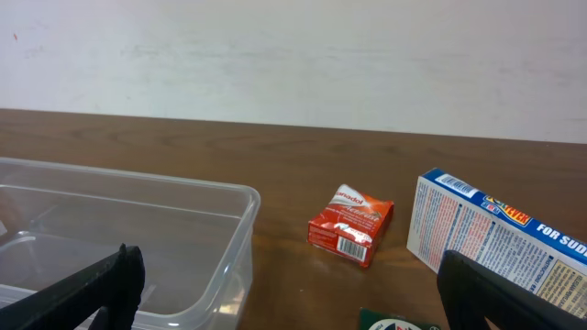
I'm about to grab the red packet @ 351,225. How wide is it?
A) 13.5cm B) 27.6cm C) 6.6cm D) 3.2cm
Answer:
C)
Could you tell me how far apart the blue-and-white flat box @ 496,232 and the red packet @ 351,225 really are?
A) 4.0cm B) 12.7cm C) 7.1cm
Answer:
B)
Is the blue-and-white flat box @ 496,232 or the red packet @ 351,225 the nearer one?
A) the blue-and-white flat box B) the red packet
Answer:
A)
